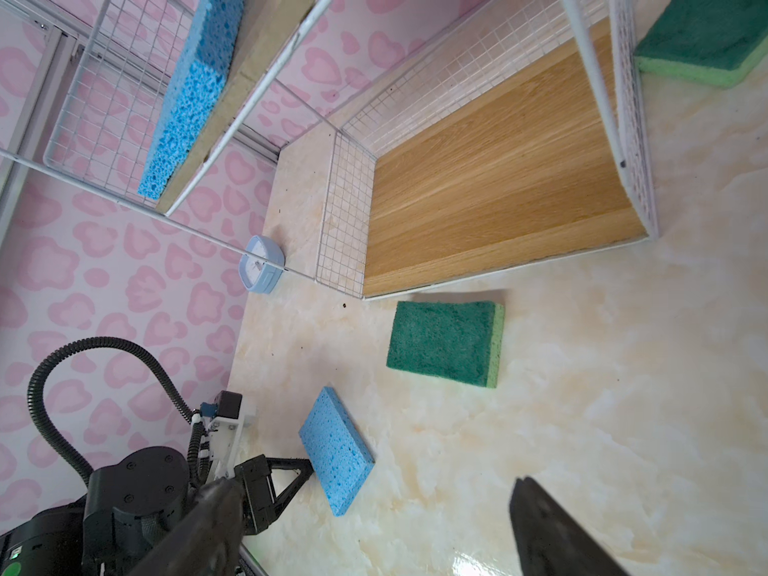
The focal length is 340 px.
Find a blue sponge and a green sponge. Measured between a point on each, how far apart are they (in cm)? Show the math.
Blue sponge: at (334, 445), depth ≈ 40.5 cm
Green sponge: at (445, 337), depth ≈ 32.0 cm
Offset across the image ≈ 17.1 cm
Depth offset = 40.5 - 32.0 = 8.5 cm
Straight-line distance = sqrt(offset across the image^2 + depth offset^2) = sqrt(17.1^2 + 8.5^2) = 19.1 cm
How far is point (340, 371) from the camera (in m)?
0.451
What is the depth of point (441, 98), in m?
0.413
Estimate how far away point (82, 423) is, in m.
0.618
